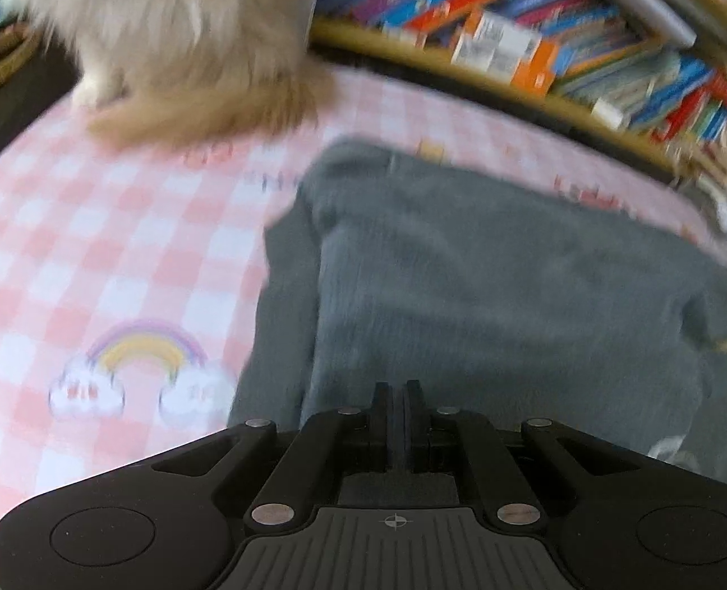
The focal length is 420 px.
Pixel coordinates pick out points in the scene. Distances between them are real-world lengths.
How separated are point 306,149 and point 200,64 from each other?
0.122m

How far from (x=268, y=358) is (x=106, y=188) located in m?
0.187

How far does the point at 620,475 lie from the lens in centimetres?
6.3

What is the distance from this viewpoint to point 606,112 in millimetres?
513

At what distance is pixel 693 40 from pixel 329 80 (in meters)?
0.497

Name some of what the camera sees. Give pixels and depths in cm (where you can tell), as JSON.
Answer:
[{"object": "grey sweater", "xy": [487, 296]}, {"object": "pink checked tablecloth", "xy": [88, 263], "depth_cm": 21.1}, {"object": "bookshelf", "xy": [537, 33], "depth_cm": 47.5}, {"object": "fluffy cat", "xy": [173, 5], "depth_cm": 24.4}]

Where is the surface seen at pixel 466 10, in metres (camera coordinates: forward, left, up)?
(0.466, -0.134, 0.392)

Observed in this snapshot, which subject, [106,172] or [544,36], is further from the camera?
[544,36]

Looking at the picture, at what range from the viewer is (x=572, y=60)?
0.495 metres

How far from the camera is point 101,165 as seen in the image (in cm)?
26.5

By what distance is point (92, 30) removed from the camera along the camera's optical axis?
0.234 metres

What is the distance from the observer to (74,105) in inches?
11.92

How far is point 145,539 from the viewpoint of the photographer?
50mm

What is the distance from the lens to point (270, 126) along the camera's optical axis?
33.7 centimetres

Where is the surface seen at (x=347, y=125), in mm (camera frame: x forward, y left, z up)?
(374, 17, 160)

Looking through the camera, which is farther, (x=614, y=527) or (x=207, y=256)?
(x=207, y=256)

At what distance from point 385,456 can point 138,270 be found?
19.1 centimetres

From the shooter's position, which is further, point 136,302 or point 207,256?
point 207,256
